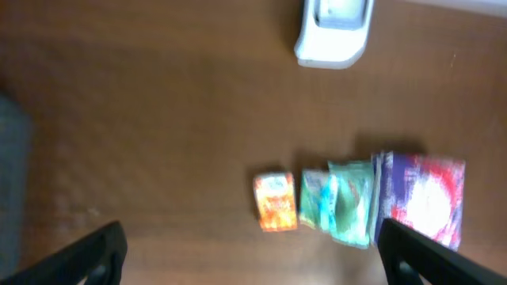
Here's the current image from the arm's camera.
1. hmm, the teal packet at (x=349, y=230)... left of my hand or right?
right
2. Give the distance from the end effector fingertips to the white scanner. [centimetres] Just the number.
33.6
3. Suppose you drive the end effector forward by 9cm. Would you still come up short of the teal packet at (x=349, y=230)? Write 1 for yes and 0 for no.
1
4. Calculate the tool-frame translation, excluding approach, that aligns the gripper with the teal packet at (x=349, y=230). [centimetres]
13.4 right; 19.7 down
